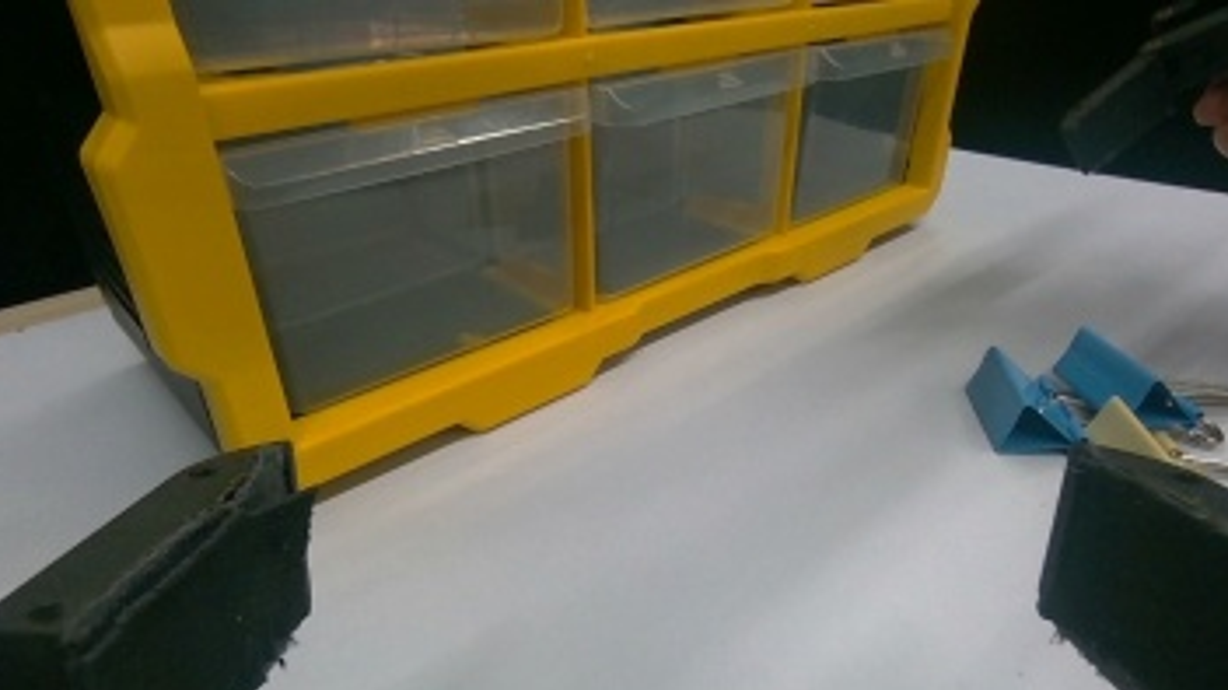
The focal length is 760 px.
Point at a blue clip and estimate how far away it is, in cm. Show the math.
Location: (1030, 425)
Endpoints: (977, 372), (1054, 449)
Size in the image = √((1054 - 977)² + (449 - 372)²) = 109 px
Actual size ≈ 3.7 cm
Distance = focal length · actual size / size in the image = 760 · 3.7 / 109 = 25.8 cm
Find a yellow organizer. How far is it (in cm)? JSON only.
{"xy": [439, 190], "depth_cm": 23.2}
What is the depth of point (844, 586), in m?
0.207
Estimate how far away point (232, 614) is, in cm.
7.3
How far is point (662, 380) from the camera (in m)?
0.300
